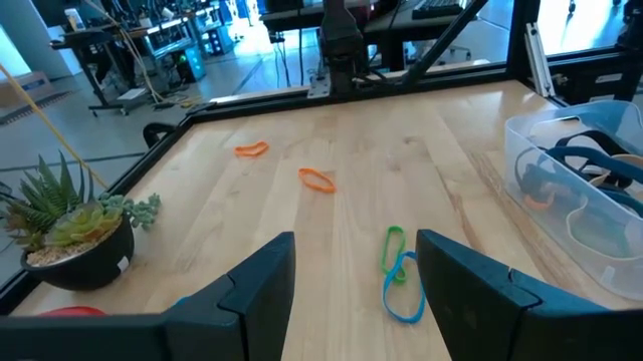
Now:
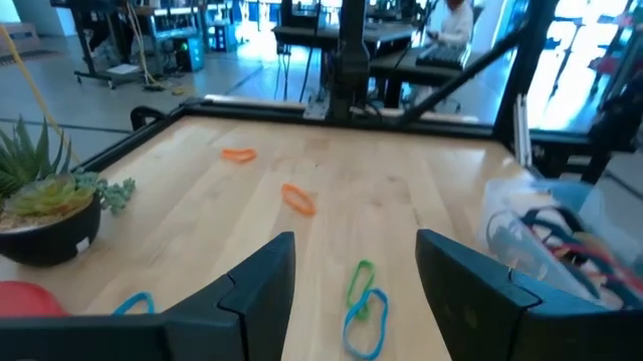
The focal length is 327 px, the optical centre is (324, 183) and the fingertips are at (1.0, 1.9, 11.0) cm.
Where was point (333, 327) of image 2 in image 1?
[372, 295]
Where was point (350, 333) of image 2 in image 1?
[389, 298]
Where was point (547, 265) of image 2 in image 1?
[586, 194]
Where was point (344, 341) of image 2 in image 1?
[385, 307]
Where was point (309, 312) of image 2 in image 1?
[346, 285]
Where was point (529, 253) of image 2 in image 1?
[565, 185]
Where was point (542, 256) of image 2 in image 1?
[579, 186]
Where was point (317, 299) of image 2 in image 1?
[352, 272]
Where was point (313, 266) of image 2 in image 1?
[343, 241]
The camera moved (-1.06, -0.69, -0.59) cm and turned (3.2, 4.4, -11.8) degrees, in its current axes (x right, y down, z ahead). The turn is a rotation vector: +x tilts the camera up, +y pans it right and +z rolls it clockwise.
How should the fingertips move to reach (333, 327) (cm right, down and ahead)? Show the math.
In image 1: (372, 295)
Lens distortion: small
Corrected for the turn = (372, 295) rotated by (-3.2, -4.4, 11.8) degrees = (321, 320)
Shift in x = 321 - 333 = -12 px
Pixels from centre = 321 - 324 = -3 px
Depth = (focal length * move right - pixels from centre * move ahead) / shift = (327 * (-1.06) - (-3) * (-0.59)) / (-12) = (-346.62 - 1.77) / (-12) = -348.39 / (-12) = 29.0 cm
Right of the camera = (x - centre x) * depth / focal length = (333 - 324) * 29.0 / 327 = 0.8 cm
Down from the camera = (y - centre y) * depth / focal length = (327 - 183) * 29.0 / 327 = 12.8 cm
Offset = (right, down, depth) - fingertips = (0.8, 12.8, 29.0) - (1.0, 1.9, 11.0) = (-0.2, 10.9, 18.0) cm
If I closed now, would that point be between the fingertips? no
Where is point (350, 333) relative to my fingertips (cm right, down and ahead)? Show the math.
In image 1: (389, 298)
Lens distortion: small
Corrected for the turn = (389, 298) rotated by (-3.2, -4.4, 11.8) degrees = (338, 326)
Shift in x = 338 - 350 = -12 px
Pixels from centre = 338 - 324 = 14 px
Depth = (focal length * move right - pixels from centre * move ahead) / shift = (327 * (-1.06) - 14 * (-0.59)) / (-12) = (-346.62 - (-8.26)) / (-12) = -338.36 / (-12) = 28.2 cm
Right of the camera = (x - centre x) * depth / focal length = (350 - 324) * 28.2 / 327 = 2.2 cm
Down from the camera = (y - centre y) * depth / focal length = (333 - 183) * 28.2 / 327 = 12.9 cm
Offset = (right, down, depth) - fingertips = (2.2, 12.9, 28.2) - (1.0, 1.9, 11.0) = (1.2, 11.0, 17.2) cm
If I closed now, would that point be between the fingertips? no
